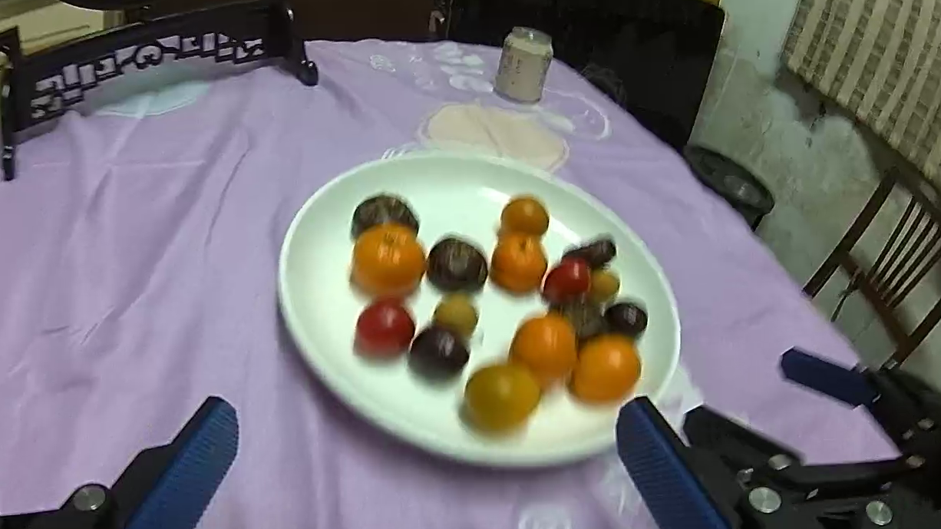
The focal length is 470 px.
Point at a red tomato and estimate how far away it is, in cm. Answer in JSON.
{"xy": [384, 327], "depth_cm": 24.6}
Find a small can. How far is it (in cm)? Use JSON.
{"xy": [525, 50], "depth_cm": 53.8}
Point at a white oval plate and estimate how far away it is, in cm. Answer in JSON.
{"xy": [457, 195], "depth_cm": 37.3}
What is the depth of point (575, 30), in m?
1.185
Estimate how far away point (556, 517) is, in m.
0.209
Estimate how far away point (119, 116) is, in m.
0.429
